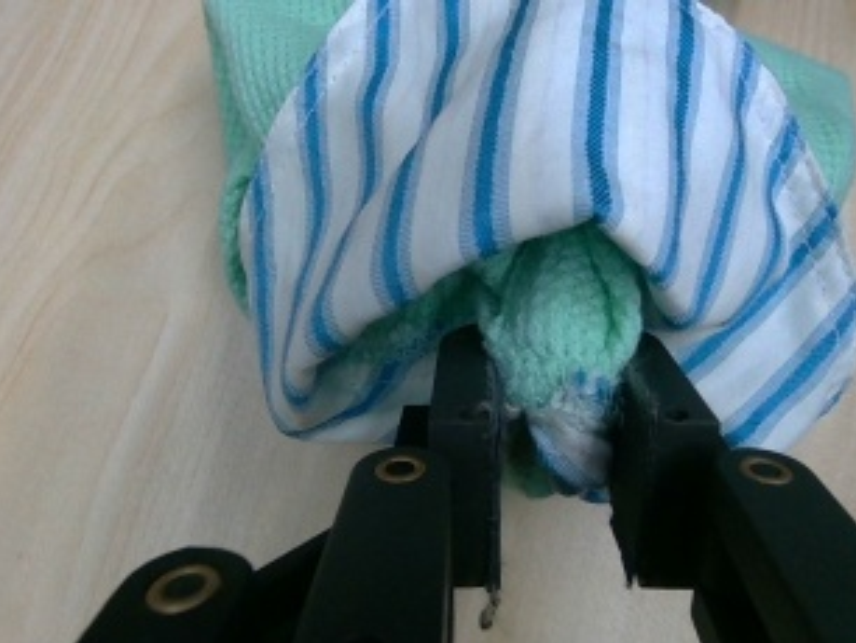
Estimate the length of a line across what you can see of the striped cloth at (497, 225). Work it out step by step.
Actual size ≈ 9.2 cm
Edges: (241, 225), (837, 225)
Size in the image = 837 - 241 = 596 px
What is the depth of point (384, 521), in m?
0.062
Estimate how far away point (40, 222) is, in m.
0.151
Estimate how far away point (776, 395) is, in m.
0.097
